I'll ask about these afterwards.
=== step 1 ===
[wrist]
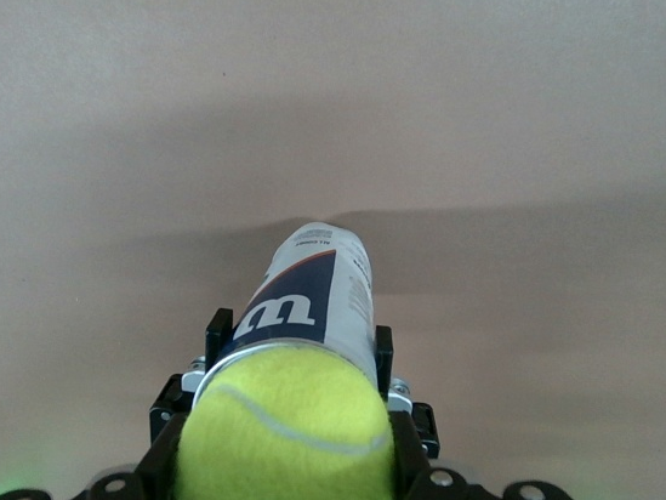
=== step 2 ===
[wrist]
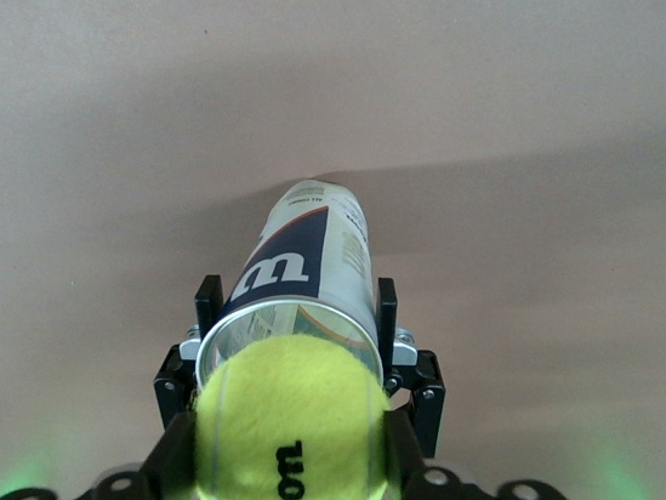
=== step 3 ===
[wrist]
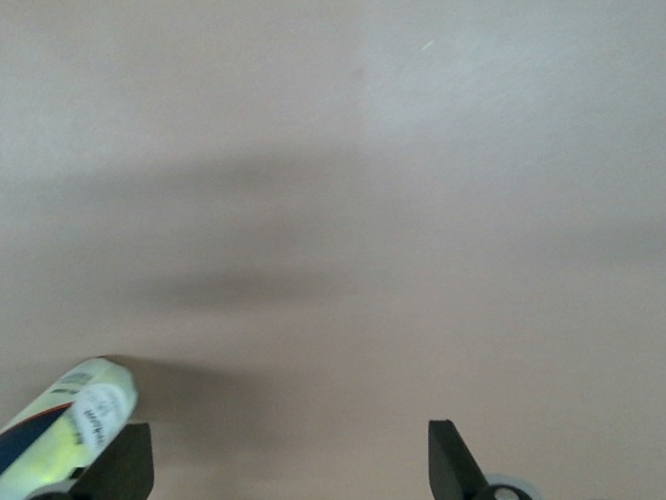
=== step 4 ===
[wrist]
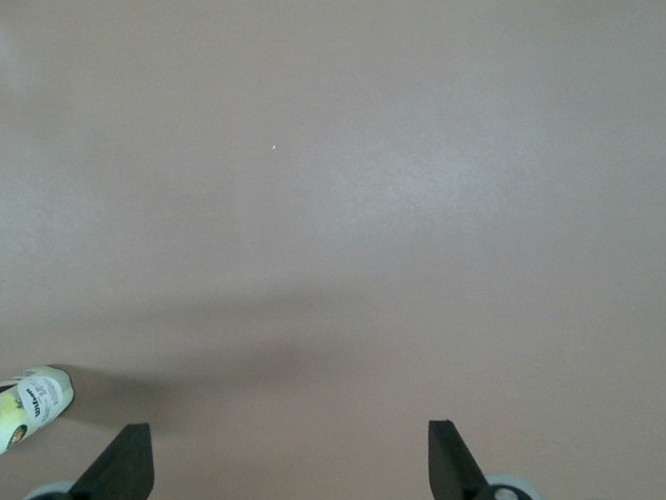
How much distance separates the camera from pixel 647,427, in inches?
~24.0 inches
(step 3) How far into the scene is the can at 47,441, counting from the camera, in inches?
~13.7 inches
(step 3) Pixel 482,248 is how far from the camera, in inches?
~16.5 inches
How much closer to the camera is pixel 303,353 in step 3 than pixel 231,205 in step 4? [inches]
6.3 inches
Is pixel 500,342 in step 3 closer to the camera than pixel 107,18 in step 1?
no
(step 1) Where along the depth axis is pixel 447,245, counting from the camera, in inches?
~15.1 inches
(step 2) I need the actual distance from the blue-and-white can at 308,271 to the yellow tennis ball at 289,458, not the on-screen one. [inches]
~3.4 inches
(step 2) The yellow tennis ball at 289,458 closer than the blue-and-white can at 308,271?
yes
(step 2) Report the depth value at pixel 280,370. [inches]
~5.5 inches
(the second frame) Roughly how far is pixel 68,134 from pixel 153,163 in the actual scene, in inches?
~2.8 inches
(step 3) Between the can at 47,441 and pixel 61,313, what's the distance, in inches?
~5.6 inches
